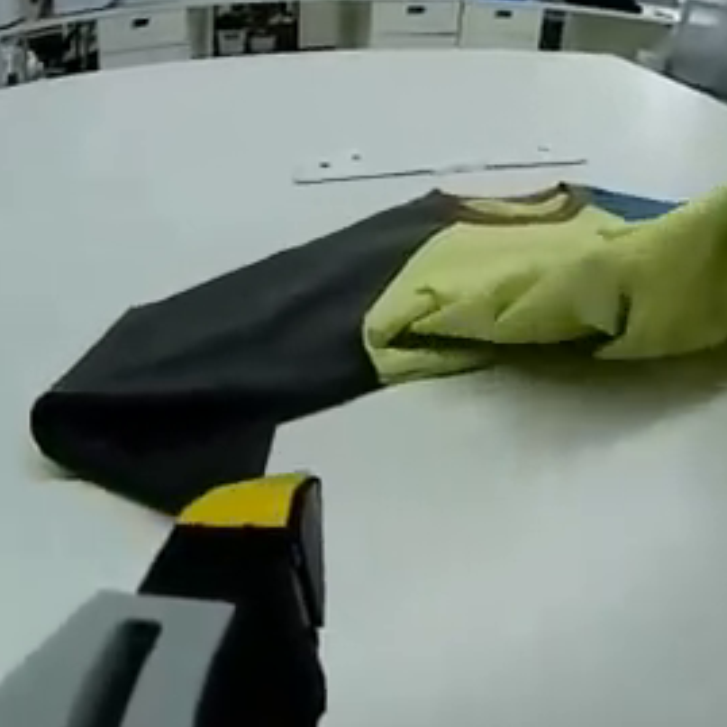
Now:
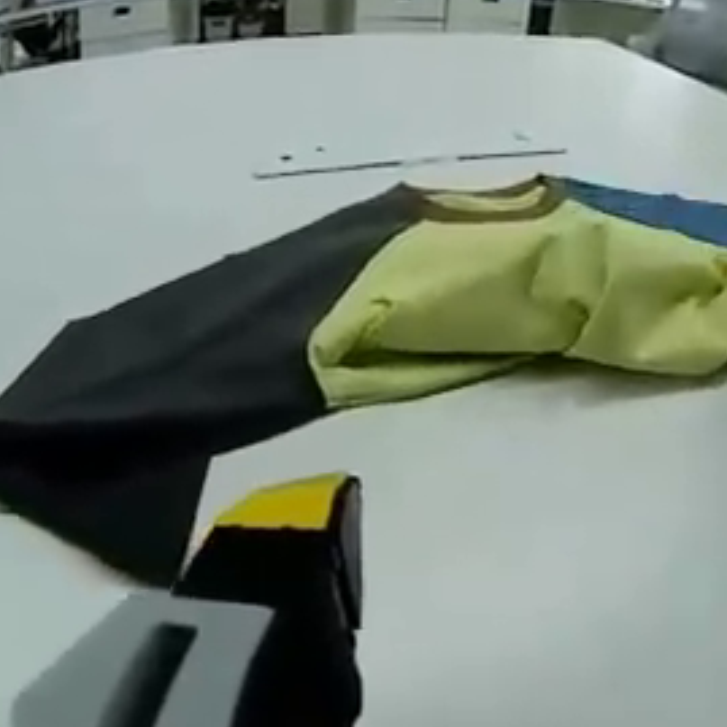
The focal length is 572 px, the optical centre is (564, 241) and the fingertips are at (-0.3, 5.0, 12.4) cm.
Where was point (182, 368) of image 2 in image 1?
[243, 348]
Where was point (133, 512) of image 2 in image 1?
[202, 475]
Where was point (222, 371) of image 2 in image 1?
[282, 350]
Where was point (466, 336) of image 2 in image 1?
[504, 324]
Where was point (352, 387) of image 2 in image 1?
[403, 366]
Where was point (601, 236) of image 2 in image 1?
[622, 238]
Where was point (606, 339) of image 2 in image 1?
[635, 331]
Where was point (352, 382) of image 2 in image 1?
[402, 361]
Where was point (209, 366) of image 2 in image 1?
[268, 345]
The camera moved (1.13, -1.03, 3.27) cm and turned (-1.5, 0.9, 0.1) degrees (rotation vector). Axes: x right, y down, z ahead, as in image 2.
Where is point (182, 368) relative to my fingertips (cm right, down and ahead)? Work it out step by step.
In image 1: (243, 348)
Lens distortion: too large to triangulate
Estimated depth ≈ 21.9 cm
Right of the camera ≈ -17.9 cm
Down from the camera ≈ 6.0 cm
Offset = (right, down, depth) - fingertips = (-17.9, 6.0, 21.9) - (-0.3, 5.0, 12.4) = (-17.6, 1.0, 9.5) cm
Between the fingers? no
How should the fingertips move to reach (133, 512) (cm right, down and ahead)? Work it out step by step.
In image 1: (202, 475)
Lens distortion: too large to triangulate
Estimated depth ≈ 15.1 cm
Right of the camera ≈ -16.3 cm
Down from the camera ≈ 10.2 cm
Offset = (right, down, depth) - fingertips = (-16.3, 10.2, 15.1) - (-0.3, 5.0, 12.4) = (-16.0, 5.2, 2.7) cm
Between the fingers? no
